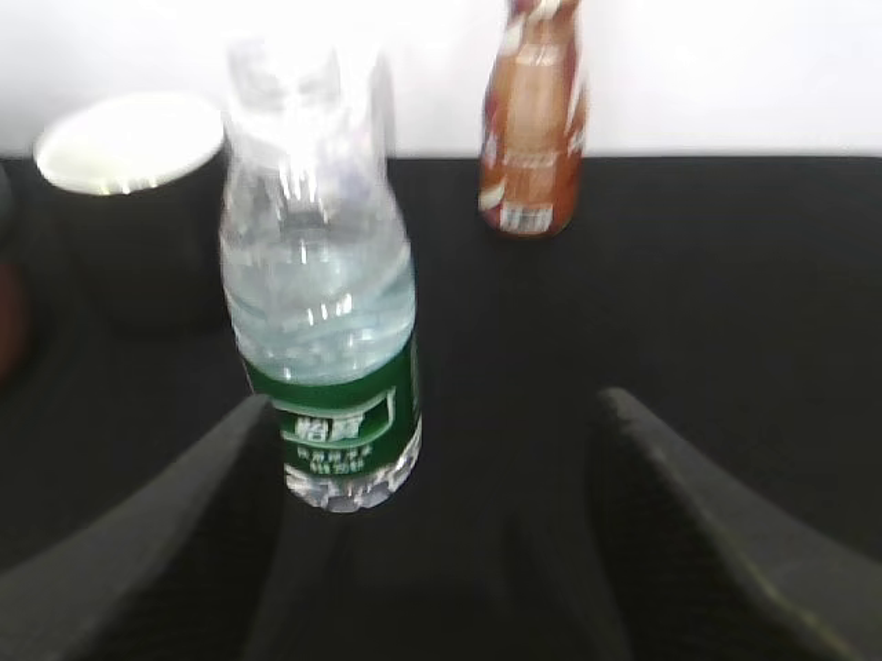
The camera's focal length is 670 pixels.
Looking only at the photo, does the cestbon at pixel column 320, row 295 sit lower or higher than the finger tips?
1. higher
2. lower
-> 1. higher
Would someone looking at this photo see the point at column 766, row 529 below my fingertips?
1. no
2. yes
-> 2. yes
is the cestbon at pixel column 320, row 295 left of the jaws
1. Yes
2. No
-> 1. Yes
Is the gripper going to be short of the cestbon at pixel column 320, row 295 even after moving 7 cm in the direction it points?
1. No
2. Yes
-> 1. No
